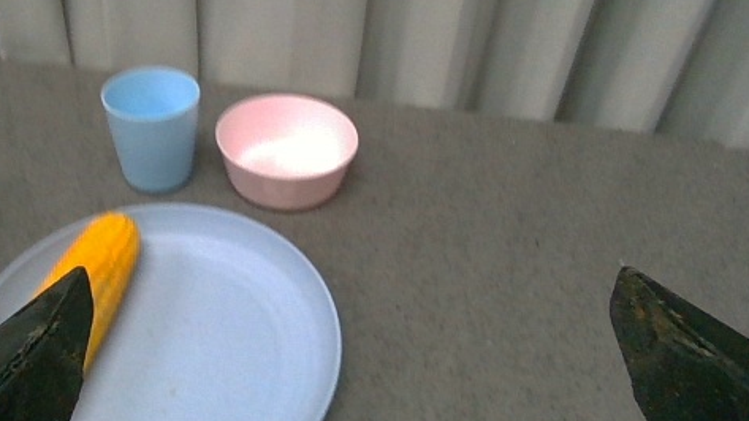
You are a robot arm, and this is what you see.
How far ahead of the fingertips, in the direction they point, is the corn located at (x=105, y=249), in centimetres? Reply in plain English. Looking down the gripper's axis, the fingertips are behind the corn located at (x=105, y=249) by 24.5 centimetres.
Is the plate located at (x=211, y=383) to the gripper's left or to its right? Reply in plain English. Compared with the jaws, the plate located at (x=211, y=383) is off to the left.
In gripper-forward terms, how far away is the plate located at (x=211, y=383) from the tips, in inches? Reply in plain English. Looking down the gripper's axis, the fingertips are behind the plate located at (x=211, y=383) by 7.1 inches.
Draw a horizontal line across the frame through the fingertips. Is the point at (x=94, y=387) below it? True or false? True.
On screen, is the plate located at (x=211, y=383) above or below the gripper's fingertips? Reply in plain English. In the picture, the plate located at (x=211, y=383) is below the gripper's fingertips.
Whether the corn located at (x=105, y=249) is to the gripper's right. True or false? False
